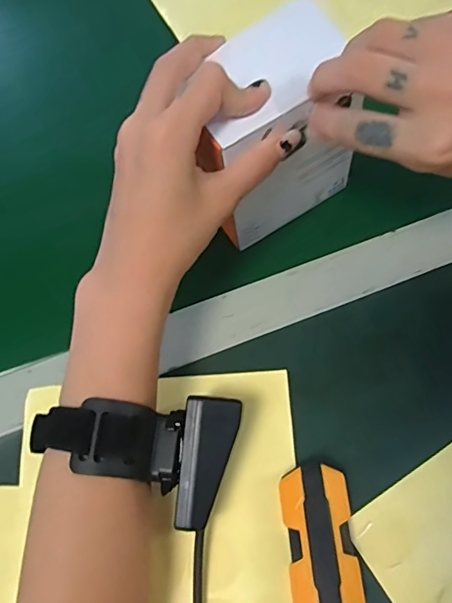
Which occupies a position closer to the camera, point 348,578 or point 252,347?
point 348,578

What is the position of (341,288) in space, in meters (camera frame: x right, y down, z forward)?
(0.081, -0.008, 0.336)

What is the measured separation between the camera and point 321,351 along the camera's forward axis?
1.040ft

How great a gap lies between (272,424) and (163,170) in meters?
0.157

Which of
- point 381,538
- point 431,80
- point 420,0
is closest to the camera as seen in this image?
point 431,80

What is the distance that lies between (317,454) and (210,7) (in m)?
0.400

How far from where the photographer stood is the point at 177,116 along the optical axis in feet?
0.807

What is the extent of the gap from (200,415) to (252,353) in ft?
0.247

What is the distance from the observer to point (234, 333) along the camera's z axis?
32.3 centimetres

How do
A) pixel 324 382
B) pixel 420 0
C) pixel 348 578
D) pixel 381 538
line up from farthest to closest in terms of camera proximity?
pixel 420 0 > pixel 324 382 > pixel 381 538 > pixel 348 578

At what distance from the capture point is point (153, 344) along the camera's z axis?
0.252m

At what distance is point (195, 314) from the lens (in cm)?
33.5

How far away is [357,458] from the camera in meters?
0.284

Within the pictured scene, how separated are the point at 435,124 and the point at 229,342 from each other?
174mm

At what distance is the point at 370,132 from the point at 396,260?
0.432 feet

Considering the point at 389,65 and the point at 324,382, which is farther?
the point at 324,382

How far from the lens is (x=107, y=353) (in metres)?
0.241

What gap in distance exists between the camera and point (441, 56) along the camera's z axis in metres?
0.213

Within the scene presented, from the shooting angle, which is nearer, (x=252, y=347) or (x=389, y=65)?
(x=389, y=65)

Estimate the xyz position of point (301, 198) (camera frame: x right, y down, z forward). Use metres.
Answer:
(0.055, -0.072, 0.354)

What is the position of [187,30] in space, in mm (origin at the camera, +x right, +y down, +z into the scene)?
(-32, -234, 453)

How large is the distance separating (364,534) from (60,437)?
175 mm

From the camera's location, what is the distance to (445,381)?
0.303m
